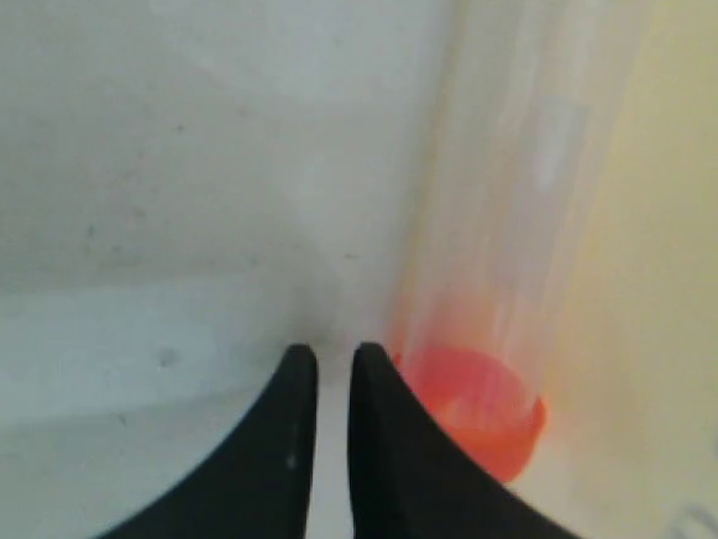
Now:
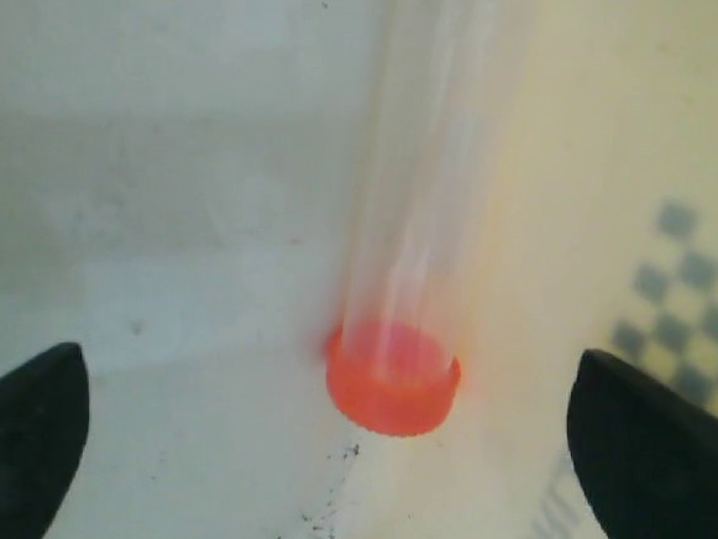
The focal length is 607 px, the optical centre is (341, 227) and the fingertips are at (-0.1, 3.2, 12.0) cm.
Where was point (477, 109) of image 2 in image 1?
[576, 96]
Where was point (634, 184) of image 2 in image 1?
out of view
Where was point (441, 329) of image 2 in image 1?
[521, 361]
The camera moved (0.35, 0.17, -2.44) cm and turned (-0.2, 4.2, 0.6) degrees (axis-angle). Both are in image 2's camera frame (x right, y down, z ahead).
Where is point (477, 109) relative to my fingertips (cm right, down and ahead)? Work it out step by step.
Match in image 1: (576, 96)
Lens distortion: small
Without the rotation = (576, 96) rotated by (0.2, -4.2, -0.6) degrees = (525, 95)
Disparity in x = 525 − 477 = 48 px
Pixels from centre = 525 − 341 = 184 px
Depth = (focal length × move right − pixels from centre × move ahead) / disparity = (607 × 0.35 − 184 × (-2.44)) / 48 = (212.45 − (-448.96)) / 48 = 661.41 / 48 = 13.8 cm
Right of the camera = (x − centre x) × depth / focal length = (477 − 341) × 13.8 / 607 = 3.1 cm
Down from the camera = (y − centre y) × depth / focal length = (109 − 227) × 13.8 / 607 = -2.7 cm
From the fingertips = (right, down, depth) − fingertips = (3.1, -2.7, 13.8) − (-0.1, 3.2, 12.0) = (3.2, -5.9, 1.8) cm
Would closing now pinch that exact spot? no
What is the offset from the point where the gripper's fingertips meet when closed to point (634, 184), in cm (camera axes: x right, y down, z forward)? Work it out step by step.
Match in image 1: out of view, so can't triangulate
Depth ≈ 11.0 cm
Right of the camera = (x − centre x) × depth / focal length = (634 − 341) × 11.0 / 607 = 5.3 cm
Down from the camera = (y − centre y) × depth / focal length = (184 − 227) × 11.0 / 607 = -0.8 cm
From the fingertips = (right, down, depth) − fingertips = (5.3, -0.8, 11.0) − (-0.1, 3.2, 12.0) = (5.4, -4.0, -1.0) cm
Would closing now pinch that exact spot? no
